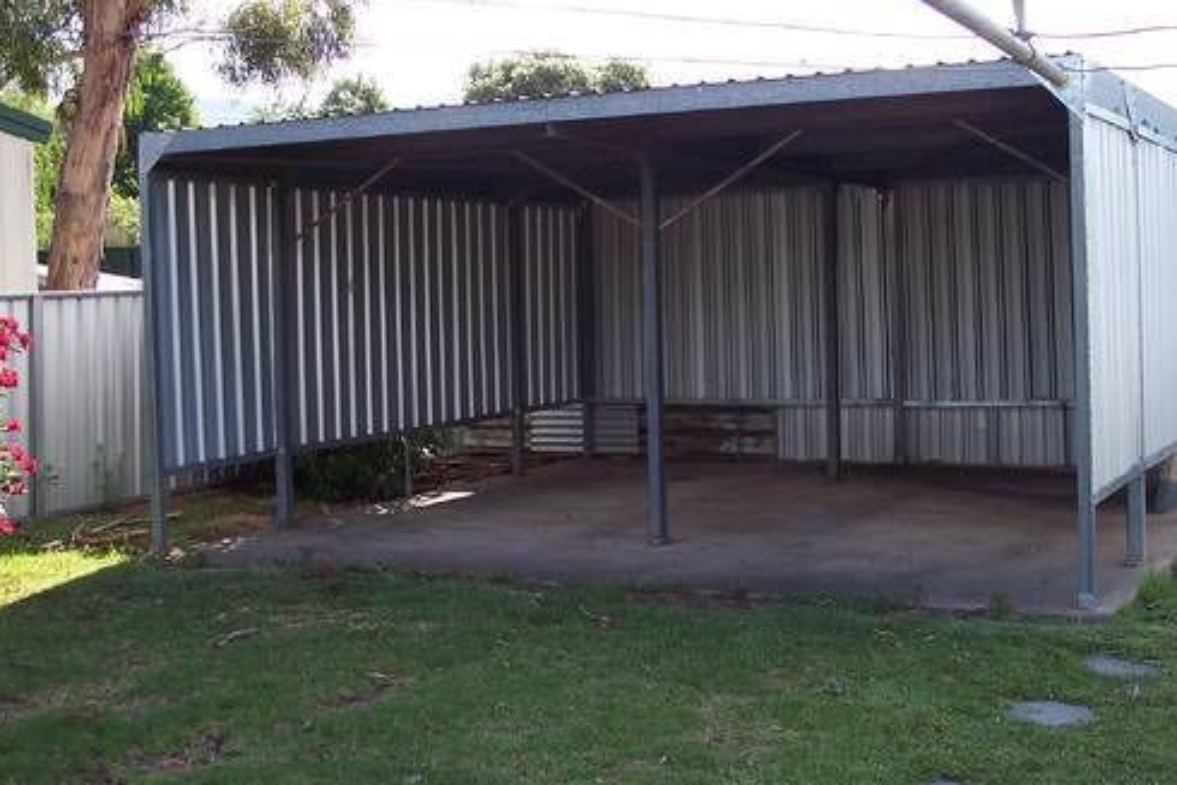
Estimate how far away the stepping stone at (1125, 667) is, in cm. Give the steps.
Edges: (1086, 661), (1154, 675)
Real span ≈ 31.2 cm
Apparent span = √((1154 − 1086)² + (675 − 661)²) = 69 px
Focal length ≈ 1510 px
Depth = focal length × real span / apparent span = 1510 × 31.2 / 69 = 682.8 cm
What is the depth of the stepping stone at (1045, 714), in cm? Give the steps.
Edges: (1008, 710), (1093, 717)
Real span ≈ 34.4 cm
Apparent span = √((1093 − 1008)² + (717 − 710)²) = 85 px
Depth = focal length × real span / apparent span = 1510 × 34.4 / 85 = 611.1 cm
